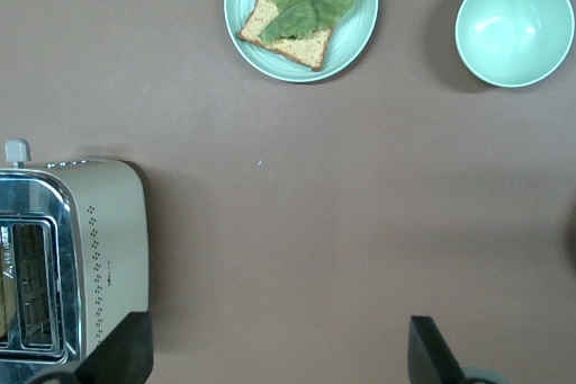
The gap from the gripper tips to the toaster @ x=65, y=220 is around 0.379 metres.
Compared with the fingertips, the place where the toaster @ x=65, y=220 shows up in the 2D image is higher.
